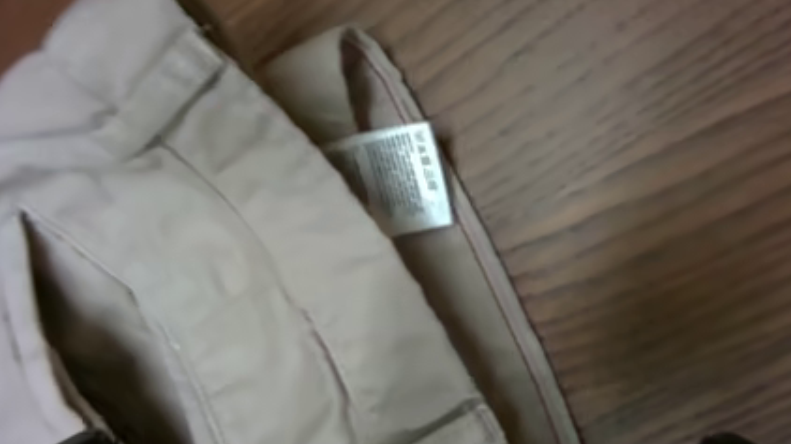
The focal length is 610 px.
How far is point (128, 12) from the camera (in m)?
0.194
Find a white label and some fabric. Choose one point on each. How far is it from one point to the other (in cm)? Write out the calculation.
White label: pixel (385, 160), depth ≈ 22.2 cm
Fabric: pixel (132, 147), depth ≈ 21.0 cm
Gap in the image plane ≈ 8.7 cm
Depth gap = 22.2 − 21.0 = 1.2 cm
Straight-line distance = √(gap in the image plane² + depth gap²) = √(8.7² + 1.2²) = 8.8 cm
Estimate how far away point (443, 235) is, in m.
0.222
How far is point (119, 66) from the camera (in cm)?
19.9
